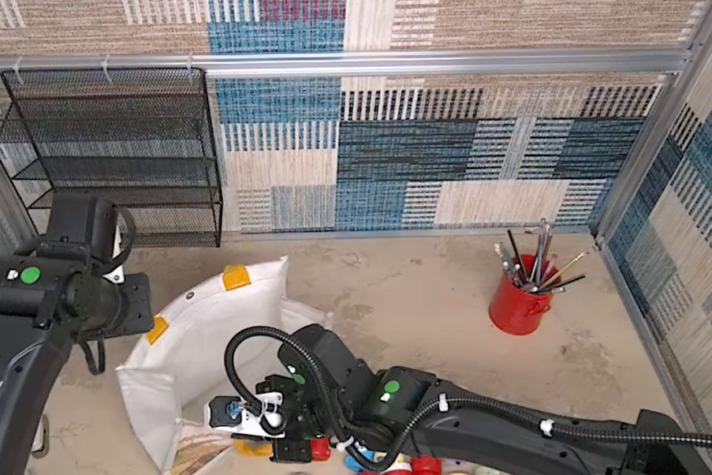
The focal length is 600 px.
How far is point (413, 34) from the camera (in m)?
0.947
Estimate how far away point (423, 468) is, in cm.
88.7
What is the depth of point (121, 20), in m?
0.912
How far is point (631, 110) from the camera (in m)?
1.061
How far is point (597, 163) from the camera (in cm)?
115.4
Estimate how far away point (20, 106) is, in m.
0.976
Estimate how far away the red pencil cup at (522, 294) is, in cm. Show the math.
Actual span ≈ 14.7 cm
Edge pixels: (504, 331), (541, 257)
Span in pixels = √((541 − 504)² + (331 − 257)²) = 83 px
Distance from the camera = focal length × actual span ÷ span in pixels = 600 × 14.7 ÷ 83 = 106.3 cm
